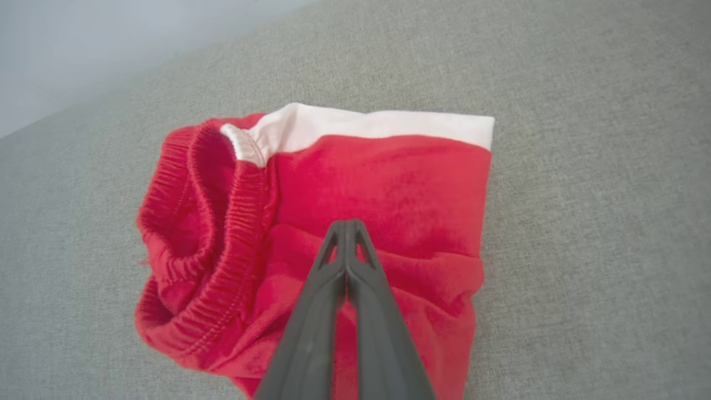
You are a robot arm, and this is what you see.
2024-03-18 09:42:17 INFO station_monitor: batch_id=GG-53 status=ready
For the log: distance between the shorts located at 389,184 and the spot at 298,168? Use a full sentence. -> Measured point to point, the shorts located at 389,184 and the spot at 298,168 are 5.3 cm apart.
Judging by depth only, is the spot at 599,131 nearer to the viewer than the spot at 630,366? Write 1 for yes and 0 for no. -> 0
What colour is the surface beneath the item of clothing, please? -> The surface is grey.
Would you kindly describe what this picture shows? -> A folded red garment with a white stripe and a gathered elastic waistband lies on a grey fabric-like surface, with a dark gripper in front of it.
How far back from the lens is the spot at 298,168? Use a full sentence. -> The image puts the spot at 298,168 at a depth of 15.7 cm.
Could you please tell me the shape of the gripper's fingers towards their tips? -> Tapered and narrow
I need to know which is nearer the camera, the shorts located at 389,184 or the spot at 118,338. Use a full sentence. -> Comparing the shorts located at 389,184 and the spot at 118,338, the smaller distance from the camera belongs to the shorts located at 389,184.
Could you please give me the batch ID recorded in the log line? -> GG-53
